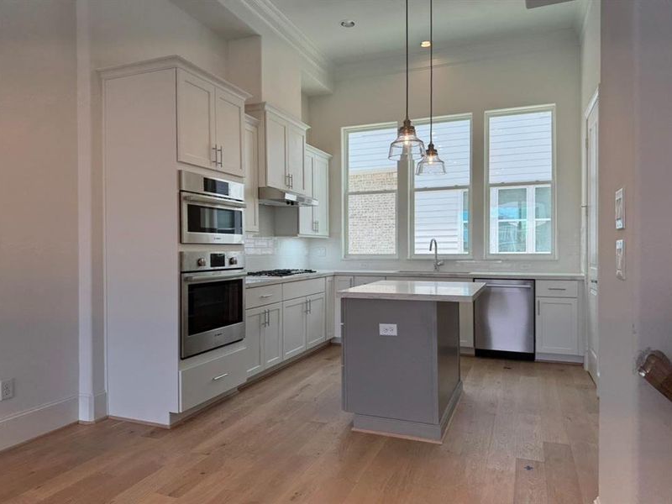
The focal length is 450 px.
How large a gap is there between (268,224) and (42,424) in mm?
2951

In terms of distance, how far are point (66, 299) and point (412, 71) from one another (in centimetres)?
458

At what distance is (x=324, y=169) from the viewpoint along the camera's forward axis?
19.3 feet

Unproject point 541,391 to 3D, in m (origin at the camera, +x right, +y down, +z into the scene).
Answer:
(1.68, 1.14, 3.69)

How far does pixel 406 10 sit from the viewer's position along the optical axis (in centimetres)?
450

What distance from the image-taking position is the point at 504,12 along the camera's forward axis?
4.61 m

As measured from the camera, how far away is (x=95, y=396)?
9.92 feet

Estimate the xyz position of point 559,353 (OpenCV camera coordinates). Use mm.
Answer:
(2250, 1021, 4555)

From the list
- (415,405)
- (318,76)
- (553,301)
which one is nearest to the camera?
(415,405)

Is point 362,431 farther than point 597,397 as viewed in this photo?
No

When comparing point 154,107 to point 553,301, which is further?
point 553,301

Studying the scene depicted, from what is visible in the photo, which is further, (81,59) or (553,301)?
(553,301)

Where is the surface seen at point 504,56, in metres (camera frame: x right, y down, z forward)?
(1.95, -2.27, 5.24)

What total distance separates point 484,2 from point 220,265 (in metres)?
3.59

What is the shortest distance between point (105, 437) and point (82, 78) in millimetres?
2326

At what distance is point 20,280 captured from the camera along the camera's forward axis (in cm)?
268

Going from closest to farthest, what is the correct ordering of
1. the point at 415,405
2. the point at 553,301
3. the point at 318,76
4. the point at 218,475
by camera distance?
the point at 218,475 → the point at 415,405 → the point at 553,301 → the point at 318,76

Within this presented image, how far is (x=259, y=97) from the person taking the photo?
14.6ft

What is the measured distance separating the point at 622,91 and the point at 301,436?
2.43 metres

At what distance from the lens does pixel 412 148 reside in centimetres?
317

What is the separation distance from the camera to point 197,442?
2.72 metres

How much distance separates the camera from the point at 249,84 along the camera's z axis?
4498mm

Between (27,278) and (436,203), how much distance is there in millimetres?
4300
